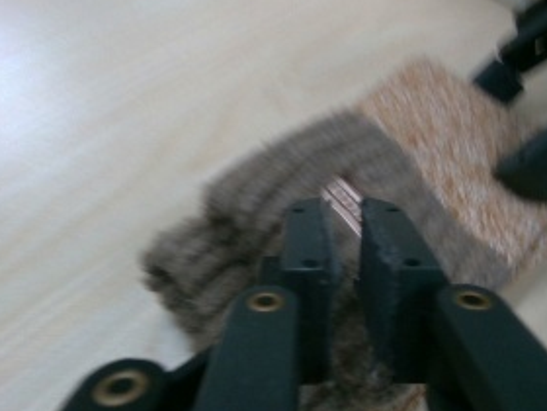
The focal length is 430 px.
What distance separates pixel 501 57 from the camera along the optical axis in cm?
19.6

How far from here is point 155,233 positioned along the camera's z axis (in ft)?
0.623

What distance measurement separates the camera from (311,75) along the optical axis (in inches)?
9.60

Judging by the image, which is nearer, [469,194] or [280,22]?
[469,194]

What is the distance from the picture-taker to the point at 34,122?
22.1 centimetres

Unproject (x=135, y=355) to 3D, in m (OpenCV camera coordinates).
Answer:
(-0.051, 0.056, 0.164)

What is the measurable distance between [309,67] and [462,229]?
15.2 cm

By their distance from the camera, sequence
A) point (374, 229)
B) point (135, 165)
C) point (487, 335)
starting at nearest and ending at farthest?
point (487, 335) → point (374, 229) → point (135, 165)

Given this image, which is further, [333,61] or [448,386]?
[333,61]

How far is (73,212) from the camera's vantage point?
0.639ft

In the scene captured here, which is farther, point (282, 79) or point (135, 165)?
point (282, 79)

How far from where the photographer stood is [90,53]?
248 mm

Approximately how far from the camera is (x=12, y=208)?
19.5cm

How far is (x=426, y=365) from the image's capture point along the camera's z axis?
7.4 cm

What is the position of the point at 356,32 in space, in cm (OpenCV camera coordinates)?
(5.3, -11.0, 26.5)

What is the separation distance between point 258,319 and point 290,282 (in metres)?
0.012

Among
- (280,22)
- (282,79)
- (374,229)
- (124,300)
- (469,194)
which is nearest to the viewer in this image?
(374,229)

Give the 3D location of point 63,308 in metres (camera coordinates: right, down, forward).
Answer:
(-0.081, 0.040, 0.173)

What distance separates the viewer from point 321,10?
27.5cm

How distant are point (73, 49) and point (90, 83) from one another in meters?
0.030

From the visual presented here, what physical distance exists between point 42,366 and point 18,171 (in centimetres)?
9.3

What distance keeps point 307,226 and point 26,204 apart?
0.515 ft

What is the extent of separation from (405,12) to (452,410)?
0.901 ft
